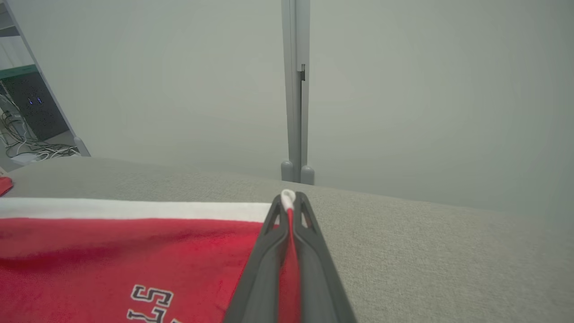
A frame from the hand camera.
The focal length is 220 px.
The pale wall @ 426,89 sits 44 centimeters from the camera.
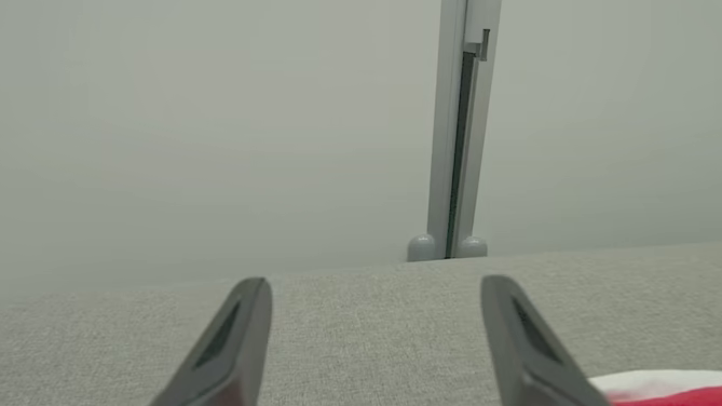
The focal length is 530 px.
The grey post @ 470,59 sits 65 centimeters from the camera.
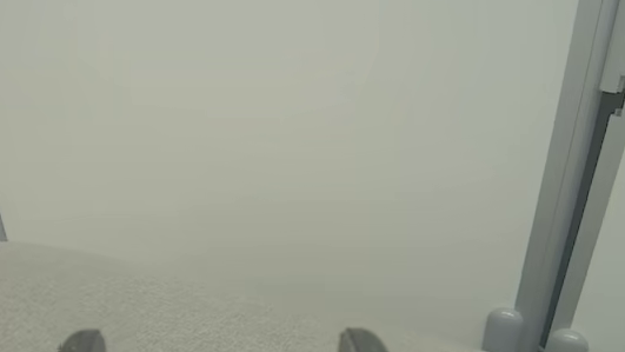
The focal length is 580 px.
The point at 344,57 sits 70 centimeters from the camera.
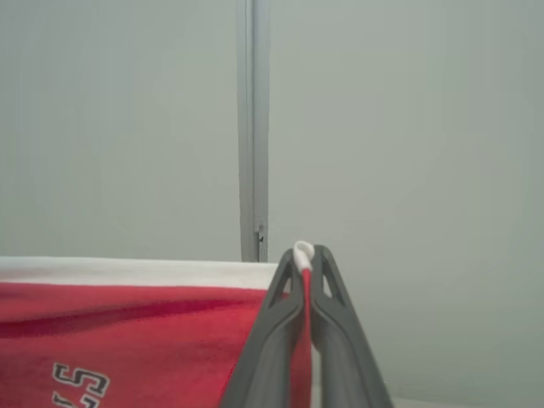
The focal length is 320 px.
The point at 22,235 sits 83 centimeters from the camera.
